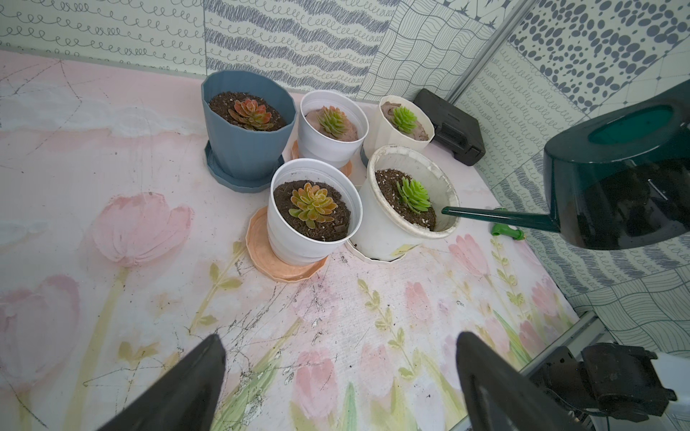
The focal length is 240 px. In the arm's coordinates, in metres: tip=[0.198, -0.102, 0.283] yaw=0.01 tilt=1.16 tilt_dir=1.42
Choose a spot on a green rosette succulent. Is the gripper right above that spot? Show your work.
Green rosette succulent: at (412, 194)
Where the gripper would land: (264, 389)
Error right in the image ≈ 0.175 m
Error up in the image ≈ 0.241 m
Image right, in the arm's axes = (cos(yaw), sin(yaw)) = (cos(0.01), sin(0.01)) = (1.000, 0.010)
Image up, in the arm's axes = (-sin(yaw), cos(yaw)) = (-0.010, 1.000)
Move = error right * image right + error up * image up = 0.175 * (1.000, 0.010) + 0.241 * (-0.010, 1.000) = (0.173, 0.243) m
Target = tip + move = (0.198, -0.102) + (0.173, 0.243) = (0.371, 0.141) m
Distance to move = sqrt(0.173^2 + 0.243^2) = 0.298 m
Lined up (within 0.02 m)? 0.298 >= 0.02, so no
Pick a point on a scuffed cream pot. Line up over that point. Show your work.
Scuffed cream pot: at (376, 227)
Where the gripper would land: (264, 389)
Error right in the image ≈ 0.122 m
Error up in the image ≈ 0.189 m
Image right, in the arm's axes = (cos(yaw), sin(yaw)) = (cos(0.01), sin(0.01)) = (1.000, 0.010)
Image up, in the arm's axes = (-sin(yaw), cos(yaw)) = (-0.010, 1.000)
Move = error right * image right + error up * image up = 0.122 * (1.000, 0.010) + 0.189 * (-0.010, 1.000) = (0.120, 0.190) m
Target = tip + move = (0.198, -0.102) + (0.120, 0.190) = (0.318, 0.088) m
Distance to move = sqrt(0.120^2 + 0.190^2) = 0.225 m
Lined up to begin with (within 0.02 m)? 0.225 >= 0.02, so no
